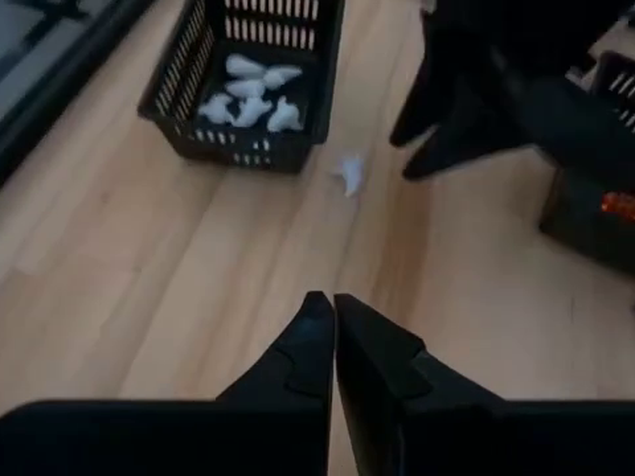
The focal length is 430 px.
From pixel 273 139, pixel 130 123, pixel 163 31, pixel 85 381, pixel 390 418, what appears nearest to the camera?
pixel 390 418

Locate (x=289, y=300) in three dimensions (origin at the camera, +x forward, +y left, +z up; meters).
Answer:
(0.256, 0.017, -0.038)

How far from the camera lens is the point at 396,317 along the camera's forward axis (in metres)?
0.258

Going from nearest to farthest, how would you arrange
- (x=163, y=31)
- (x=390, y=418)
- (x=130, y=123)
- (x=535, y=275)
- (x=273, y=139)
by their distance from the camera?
(x=390, y=418)
(x=273, y=139)
(x=535, y=275)
(x=130, y=123)
(x=163, y=31)

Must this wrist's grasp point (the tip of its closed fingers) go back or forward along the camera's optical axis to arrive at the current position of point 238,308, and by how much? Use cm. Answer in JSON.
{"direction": "forward", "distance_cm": 14.1}

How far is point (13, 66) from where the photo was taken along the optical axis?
1.563 m

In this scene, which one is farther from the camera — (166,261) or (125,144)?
(125,144)

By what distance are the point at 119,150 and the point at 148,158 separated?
0.022 m

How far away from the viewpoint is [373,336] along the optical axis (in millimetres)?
80

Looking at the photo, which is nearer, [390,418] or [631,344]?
[390,418]

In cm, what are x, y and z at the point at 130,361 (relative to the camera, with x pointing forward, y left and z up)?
(22.9, 10.2, -6.8)

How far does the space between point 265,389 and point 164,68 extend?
261 millimetres

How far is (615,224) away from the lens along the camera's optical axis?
0.251 metres

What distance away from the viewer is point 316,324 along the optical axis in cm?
8.5

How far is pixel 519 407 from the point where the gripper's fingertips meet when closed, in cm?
7.4

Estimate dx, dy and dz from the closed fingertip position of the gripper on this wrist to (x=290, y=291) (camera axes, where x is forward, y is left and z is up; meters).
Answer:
(0.149, 0.023, -0.012)

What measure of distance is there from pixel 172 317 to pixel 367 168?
0.548ft

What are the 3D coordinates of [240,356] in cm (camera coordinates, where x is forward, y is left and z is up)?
(23.7, 4.3, -6.6)

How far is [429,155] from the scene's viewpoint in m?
0.240

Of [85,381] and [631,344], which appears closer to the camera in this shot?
[85,381]

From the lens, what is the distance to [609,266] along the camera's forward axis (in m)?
0.291

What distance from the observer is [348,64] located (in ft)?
1.191

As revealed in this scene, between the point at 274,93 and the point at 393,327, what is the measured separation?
282 millimetres

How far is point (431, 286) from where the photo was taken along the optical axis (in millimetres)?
271

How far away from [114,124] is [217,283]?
0.150 m

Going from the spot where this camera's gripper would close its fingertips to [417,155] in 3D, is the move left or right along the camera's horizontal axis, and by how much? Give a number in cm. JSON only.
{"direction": "right", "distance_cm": 5.0}

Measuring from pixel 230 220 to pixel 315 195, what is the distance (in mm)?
60
